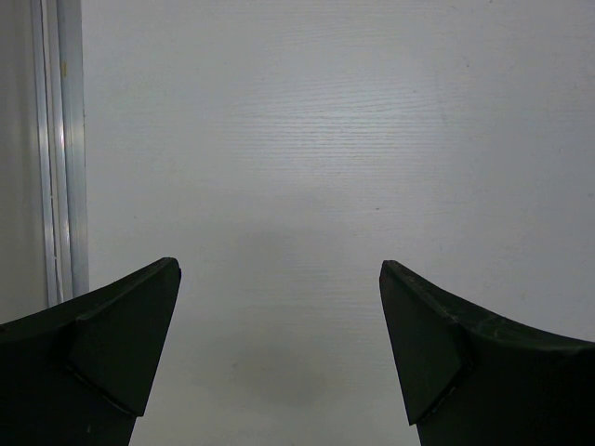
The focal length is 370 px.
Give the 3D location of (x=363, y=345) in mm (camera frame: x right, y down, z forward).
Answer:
(75, 122, 373)

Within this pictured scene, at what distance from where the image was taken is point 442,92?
0.363 meters

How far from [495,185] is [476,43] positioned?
0.143 m

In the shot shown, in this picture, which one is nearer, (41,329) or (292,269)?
(41,329)

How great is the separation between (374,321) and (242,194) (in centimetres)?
18.6

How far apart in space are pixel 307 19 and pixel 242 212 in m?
0.204

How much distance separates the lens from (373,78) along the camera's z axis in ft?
1.195

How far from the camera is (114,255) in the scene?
1.245 ft

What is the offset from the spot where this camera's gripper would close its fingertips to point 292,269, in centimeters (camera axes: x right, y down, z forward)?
(0.7, 2.7, 22.3)

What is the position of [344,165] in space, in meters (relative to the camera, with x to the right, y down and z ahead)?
(0.054, -0.061, 0.367)

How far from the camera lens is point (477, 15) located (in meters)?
0.360

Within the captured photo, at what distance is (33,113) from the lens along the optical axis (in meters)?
0.383

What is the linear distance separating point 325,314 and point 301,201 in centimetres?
11.8

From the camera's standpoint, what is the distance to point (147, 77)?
1.217 feet

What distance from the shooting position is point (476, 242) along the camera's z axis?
36.6 cm

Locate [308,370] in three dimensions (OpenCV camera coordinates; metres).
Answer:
(0.018, 0.148, 0.376)

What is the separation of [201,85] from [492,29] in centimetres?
29.7

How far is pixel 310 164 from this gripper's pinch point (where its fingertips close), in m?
0.234

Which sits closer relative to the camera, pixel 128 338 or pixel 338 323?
pixel 128 338

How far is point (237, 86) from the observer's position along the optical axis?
0.368 meters

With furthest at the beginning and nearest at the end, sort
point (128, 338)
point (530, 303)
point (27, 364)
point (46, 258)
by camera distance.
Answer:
point (46, 258) > point (530, 303) > point (128, 338) > point (27, 364)

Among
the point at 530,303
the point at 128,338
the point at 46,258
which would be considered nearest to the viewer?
the point at 128,338

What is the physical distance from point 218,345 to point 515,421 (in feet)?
1.141

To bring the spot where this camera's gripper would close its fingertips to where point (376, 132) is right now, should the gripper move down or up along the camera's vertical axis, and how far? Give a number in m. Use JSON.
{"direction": "up", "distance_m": 0.111}

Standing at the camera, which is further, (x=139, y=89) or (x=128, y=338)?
(x=139, y=89)

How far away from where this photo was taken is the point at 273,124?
0.368 meters

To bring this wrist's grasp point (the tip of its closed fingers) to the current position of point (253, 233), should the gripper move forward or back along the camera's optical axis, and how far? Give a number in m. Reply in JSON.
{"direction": "forward", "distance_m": 0.223}
